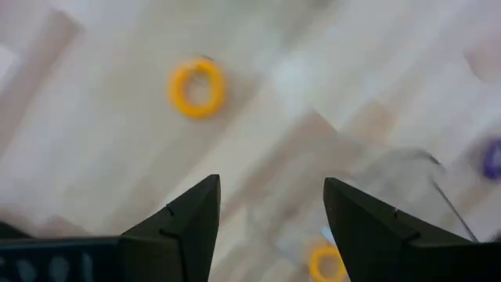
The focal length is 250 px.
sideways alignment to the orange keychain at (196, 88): left by 2.6in
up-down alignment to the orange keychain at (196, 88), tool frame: up by 0.8in
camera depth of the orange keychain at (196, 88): 10.0in
